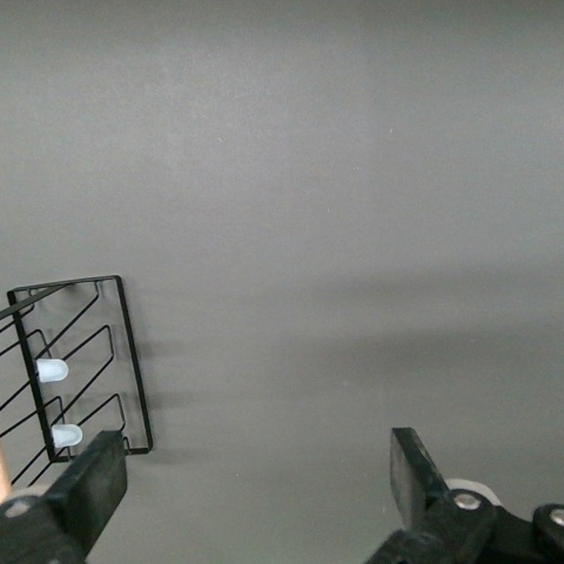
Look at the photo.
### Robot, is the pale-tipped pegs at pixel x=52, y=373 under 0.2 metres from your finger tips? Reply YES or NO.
NO.

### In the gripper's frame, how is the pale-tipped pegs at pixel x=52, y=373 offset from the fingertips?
Left: 0.195 metres, then down: 0.033 metres, then forward: 0.227 metres.

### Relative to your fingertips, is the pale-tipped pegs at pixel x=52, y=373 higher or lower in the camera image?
Higher.

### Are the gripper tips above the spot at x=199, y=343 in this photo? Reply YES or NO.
NO.

